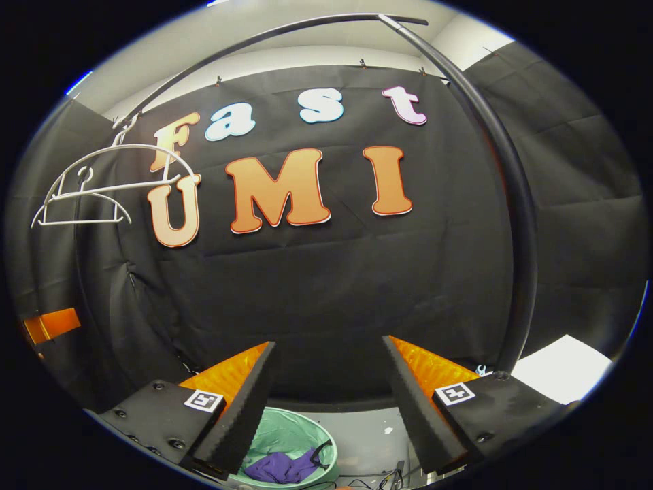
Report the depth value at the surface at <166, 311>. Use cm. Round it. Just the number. 83
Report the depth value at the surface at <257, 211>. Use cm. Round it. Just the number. 77
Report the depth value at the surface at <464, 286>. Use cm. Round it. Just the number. 79
